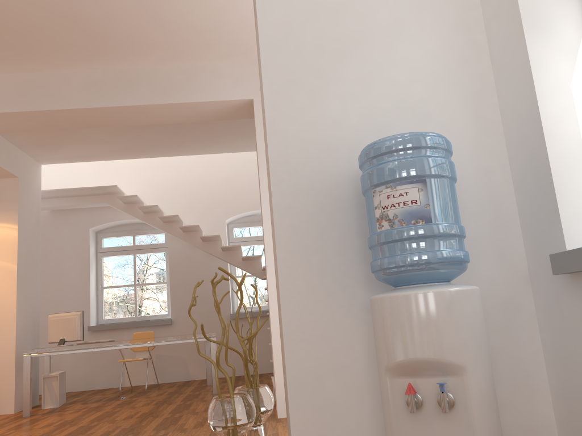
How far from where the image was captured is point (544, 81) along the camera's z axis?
6.94ft

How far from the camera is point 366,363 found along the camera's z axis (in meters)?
2.14

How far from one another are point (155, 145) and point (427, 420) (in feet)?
20.0

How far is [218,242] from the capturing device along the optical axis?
26.1 ft

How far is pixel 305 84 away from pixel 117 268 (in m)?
9.08

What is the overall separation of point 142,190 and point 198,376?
3281 mm

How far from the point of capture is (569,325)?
199cm

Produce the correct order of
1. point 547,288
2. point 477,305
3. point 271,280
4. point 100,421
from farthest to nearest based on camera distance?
1. point 100,421
2. point 271,280
3. point 547,288
4. point 477,305

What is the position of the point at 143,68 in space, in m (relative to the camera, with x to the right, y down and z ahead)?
(-1.45, -1.47, 4.96)

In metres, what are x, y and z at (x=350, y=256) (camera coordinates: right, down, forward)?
(0.26, 0.17, 2.22)

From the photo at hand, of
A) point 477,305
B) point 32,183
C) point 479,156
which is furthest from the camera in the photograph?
point 32,183

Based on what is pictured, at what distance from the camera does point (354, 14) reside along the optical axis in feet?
8.10

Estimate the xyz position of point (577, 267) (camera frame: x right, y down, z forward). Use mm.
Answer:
(1028, 177, 1811)

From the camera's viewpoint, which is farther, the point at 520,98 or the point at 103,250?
the point at 103,250

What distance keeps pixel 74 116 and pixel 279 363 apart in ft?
10.3

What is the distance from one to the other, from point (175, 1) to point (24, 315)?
185 inches

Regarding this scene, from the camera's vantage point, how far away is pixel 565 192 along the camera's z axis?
79.5 inches

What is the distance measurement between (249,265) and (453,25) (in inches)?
231

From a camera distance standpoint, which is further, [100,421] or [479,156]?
[100,421]

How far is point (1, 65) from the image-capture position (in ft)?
15.5

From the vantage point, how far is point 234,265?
805cm

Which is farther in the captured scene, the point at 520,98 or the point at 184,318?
the point at 184,318

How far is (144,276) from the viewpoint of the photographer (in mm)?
10499
